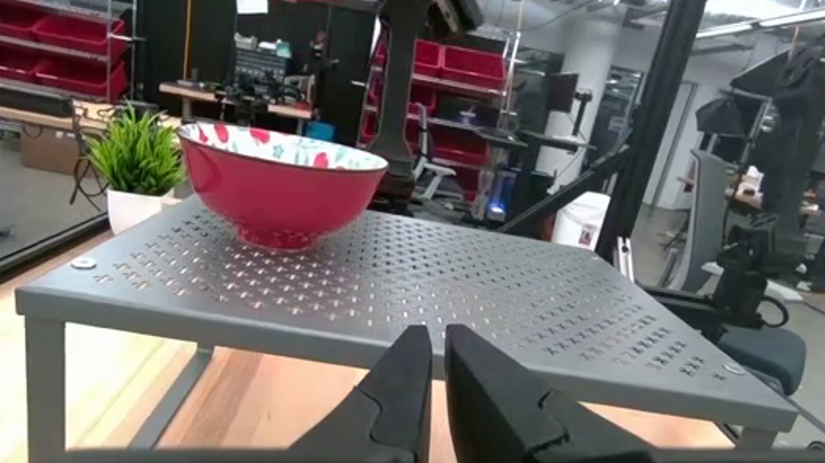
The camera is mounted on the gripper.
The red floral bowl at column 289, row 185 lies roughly 15.7 cm from the fingertips.
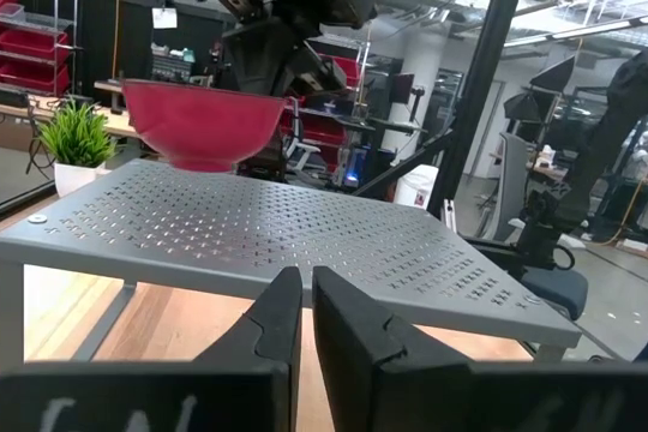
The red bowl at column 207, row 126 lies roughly 15.3 cm from the fingertips.
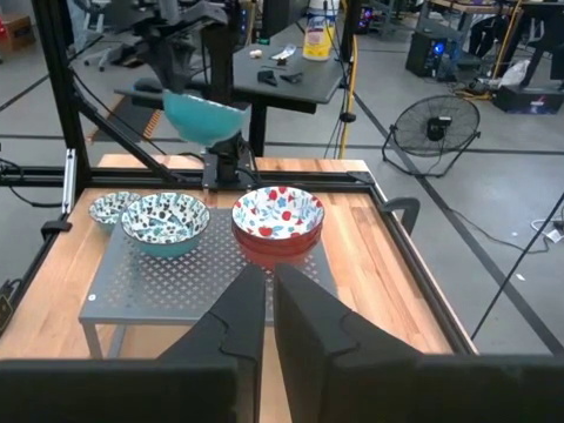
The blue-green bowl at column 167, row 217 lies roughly 43.6 cm from the fingertips.
